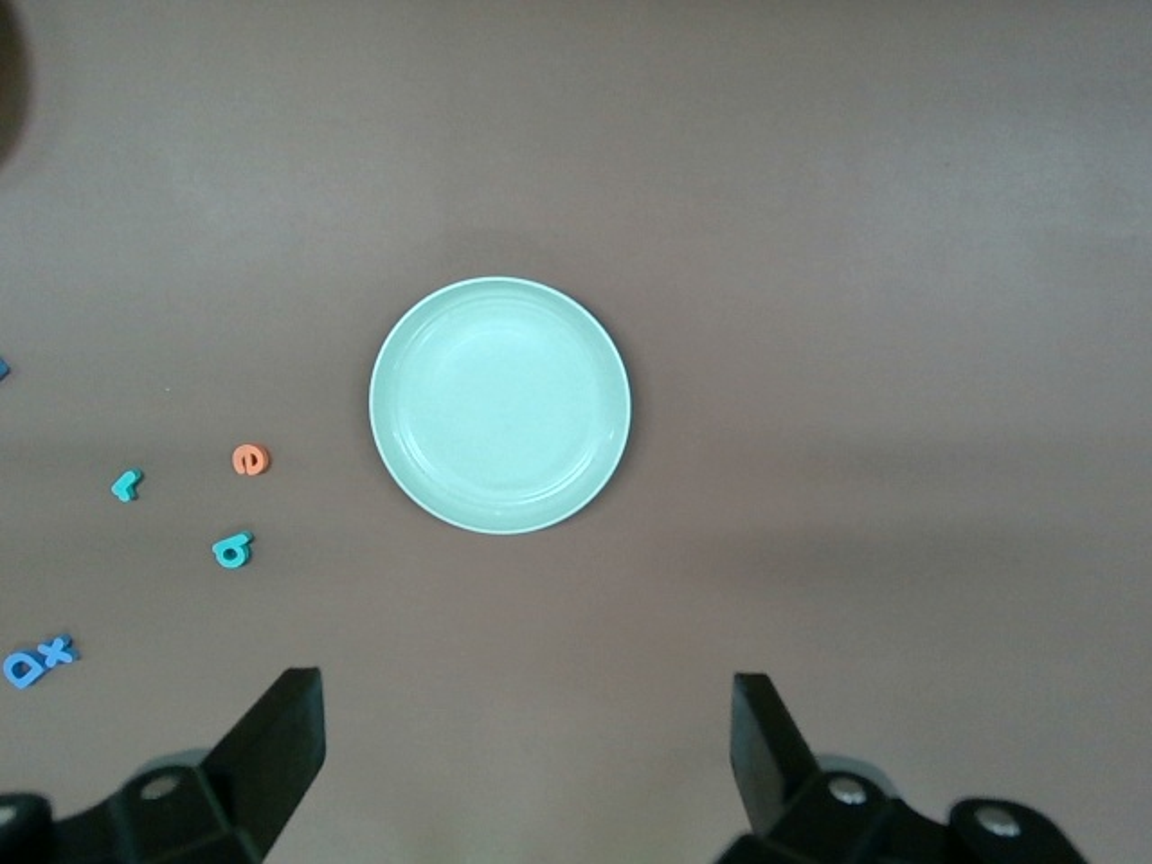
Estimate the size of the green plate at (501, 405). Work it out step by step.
True span: about 19.9 cm
Edge pixels: (369, 405), (630, 405)
Span in pixels = 630 - 369 = 261 px
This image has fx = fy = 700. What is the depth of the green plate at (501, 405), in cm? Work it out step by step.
Depth = focal length * true span / span in pixels = 700 * 19.9 / 261 = 53.4 cm
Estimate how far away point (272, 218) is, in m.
0.529
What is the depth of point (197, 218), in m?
0.530
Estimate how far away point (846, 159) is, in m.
0.515
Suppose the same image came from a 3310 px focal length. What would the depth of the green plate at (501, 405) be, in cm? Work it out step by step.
Depth = focal length * true span / span in pixels = 3310 * 19.9 / 261 = 252.4 cm
